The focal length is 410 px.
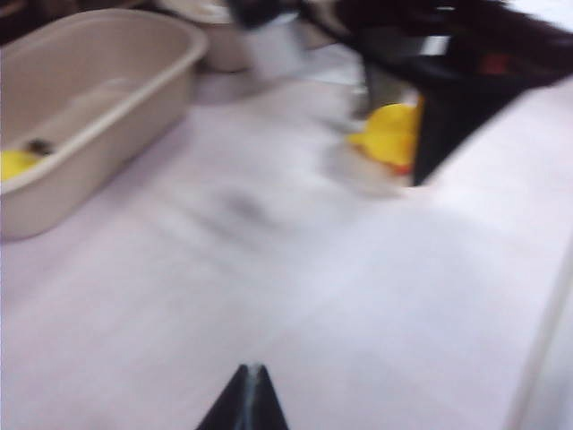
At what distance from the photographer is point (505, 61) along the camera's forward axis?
14.9 centimetres

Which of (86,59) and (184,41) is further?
(86,59)

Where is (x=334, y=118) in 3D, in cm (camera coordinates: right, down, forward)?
(2.8, -6.8, 28.6)

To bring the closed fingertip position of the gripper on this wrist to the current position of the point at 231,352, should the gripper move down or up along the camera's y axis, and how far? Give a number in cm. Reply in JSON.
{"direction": "down", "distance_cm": 2.0}

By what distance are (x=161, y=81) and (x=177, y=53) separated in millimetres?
60

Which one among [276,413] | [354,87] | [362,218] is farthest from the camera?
[354,87]

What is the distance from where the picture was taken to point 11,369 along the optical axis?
0.549 feet

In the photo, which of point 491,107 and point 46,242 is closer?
point 491,107

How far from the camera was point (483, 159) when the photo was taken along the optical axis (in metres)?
0.26

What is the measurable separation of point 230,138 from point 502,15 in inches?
6.73

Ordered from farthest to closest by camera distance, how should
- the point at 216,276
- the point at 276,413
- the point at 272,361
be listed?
the point at 216,276 → the point at 272,361 → the point at 276,413

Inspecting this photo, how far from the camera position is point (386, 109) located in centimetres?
23.2

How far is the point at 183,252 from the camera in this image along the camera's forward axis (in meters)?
0.21

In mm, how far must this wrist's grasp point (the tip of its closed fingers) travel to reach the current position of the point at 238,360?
81

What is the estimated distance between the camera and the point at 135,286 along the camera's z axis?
19.5 centimetres

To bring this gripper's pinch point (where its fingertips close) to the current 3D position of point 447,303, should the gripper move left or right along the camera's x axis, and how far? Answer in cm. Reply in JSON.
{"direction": "right", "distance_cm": 8.0}

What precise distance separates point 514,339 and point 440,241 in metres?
0.06

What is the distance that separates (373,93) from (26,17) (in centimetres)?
22.6

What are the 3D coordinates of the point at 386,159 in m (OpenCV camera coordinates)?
(0.055, -0.033, 0.242)

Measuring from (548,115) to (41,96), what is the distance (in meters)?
0.35

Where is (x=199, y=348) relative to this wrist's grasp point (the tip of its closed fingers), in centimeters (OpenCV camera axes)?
(-3.1, 1.9, 8.0)

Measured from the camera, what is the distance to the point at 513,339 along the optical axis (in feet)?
0.59

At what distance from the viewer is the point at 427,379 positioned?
0.17 metres

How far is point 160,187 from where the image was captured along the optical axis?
0.24 metres

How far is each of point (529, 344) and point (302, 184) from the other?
13.8 cm

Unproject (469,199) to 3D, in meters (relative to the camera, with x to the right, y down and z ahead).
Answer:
(0.101, -0.010, 0.234)

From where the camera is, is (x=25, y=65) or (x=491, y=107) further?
(x=25, y=65)
